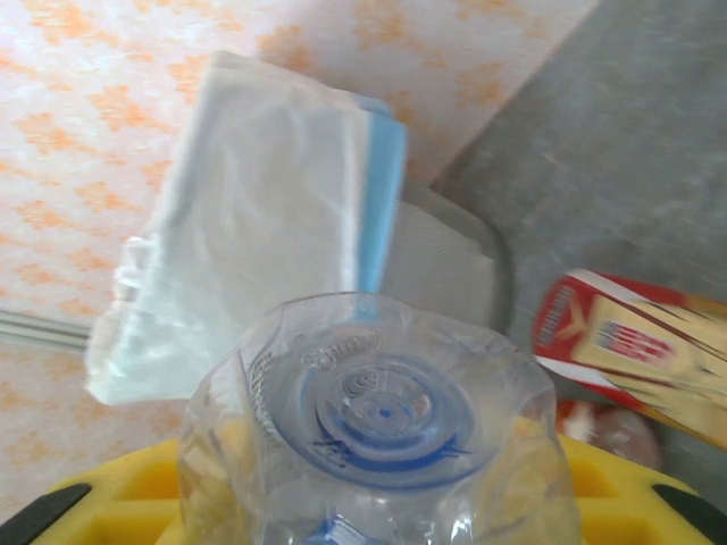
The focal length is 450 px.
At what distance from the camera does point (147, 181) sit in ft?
1.763

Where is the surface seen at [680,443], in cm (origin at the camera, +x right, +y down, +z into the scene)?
(17.5, 9.8, 24.6)

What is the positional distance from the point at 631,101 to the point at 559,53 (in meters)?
0.116

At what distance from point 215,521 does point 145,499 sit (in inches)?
0.62

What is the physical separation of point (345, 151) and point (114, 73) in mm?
303

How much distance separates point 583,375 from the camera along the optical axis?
0.792ft

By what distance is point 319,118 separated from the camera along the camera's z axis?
271 mm

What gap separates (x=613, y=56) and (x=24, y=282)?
82.2 centimetres

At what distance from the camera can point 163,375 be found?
0.250 meters

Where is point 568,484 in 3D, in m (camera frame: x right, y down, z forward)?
(0.032, 0.034, 0.070)

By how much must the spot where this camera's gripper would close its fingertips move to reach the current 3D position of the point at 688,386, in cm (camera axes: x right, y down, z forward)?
(14.2, 1.7, 10.1)

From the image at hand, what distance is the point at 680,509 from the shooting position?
0.058 metres

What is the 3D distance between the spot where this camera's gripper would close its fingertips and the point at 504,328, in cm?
30.2

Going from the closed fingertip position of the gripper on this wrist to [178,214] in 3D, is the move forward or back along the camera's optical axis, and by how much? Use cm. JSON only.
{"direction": "forward", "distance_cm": 13.2}

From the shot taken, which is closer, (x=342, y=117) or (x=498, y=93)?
(x=342, y=117)

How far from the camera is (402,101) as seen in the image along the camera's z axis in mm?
470

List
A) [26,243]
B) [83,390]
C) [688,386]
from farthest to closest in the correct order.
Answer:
[83,390]
[26,243]
[688,386]

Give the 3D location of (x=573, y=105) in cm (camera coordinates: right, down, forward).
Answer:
(18.0, -14.4, 38.8)

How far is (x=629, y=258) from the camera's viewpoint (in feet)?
0.994

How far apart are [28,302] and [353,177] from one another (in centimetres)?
71.0

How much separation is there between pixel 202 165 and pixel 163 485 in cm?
19.2

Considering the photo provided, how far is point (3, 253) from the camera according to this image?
62.4 cm

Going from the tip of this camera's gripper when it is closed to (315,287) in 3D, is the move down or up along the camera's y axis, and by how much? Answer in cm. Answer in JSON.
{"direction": "up", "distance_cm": 2.4}

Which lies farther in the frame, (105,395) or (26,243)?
(26,243)

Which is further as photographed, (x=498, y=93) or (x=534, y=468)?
(x=498, y=93)

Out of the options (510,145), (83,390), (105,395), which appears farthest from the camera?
(83,390)

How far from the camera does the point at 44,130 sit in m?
0.475
